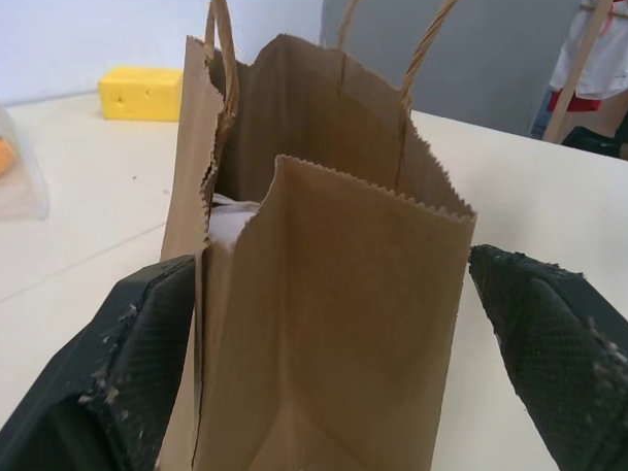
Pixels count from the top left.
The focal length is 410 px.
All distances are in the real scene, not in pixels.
Straight-line distance, the spot at pixel (113, 82) to the spot at pixel (303, 415): fifty centimetres.
In the comparison between the spot at pixel (166, 385) and the spot at pixel (433, 337), the closer to the camera is the spot at pixel (166, 385).
The distance separating the spot at pixel (340, 269) and the spot at pixel (166, 385) is roughly six centimetres.
